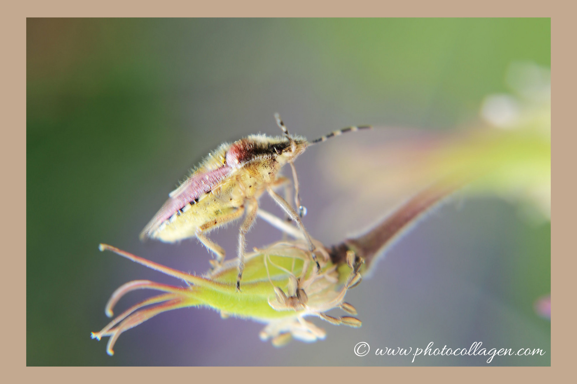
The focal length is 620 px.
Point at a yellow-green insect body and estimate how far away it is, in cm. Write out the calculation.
Pixel: (232, 190)
Opposite edges: (142, 237), (368, 127)
Apparent size = sqrt((368 - 142)^2 + (237 - 127)^2) = 251 px
Real size: about 1.5 cm
Distance from the camera = focal length * real size / apparent size = 620 * 1.5 / 251 = 3.7 cm
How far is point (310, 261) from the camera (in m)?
0.034
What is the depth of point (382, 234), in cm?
3.6
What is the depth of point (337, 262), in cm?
3.5
